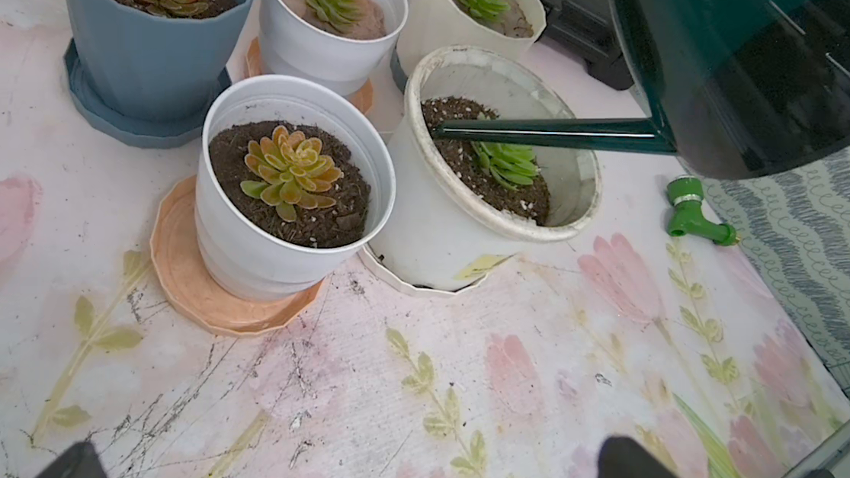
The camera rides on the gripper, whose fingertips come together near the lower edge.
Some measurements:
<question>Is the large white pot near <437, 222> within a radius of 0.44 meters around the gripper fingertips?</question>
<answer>yes</answer>
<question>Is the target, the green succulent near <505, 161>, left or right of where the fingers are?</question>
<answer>right</answer>
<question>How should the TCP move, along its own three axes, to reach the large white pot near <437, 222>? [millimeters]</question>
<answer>62 millimeters to the right, 105 millimeters down, 252 millimeters forward</answer>
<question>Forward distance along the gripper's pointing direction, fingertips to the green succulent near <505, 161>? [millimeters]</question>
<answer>~301 millimeters</answer>
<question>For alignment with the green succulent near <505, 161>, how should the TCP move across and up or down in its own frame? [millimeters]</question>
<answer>121 millimeters to the right, 82 millimeters down</answer>
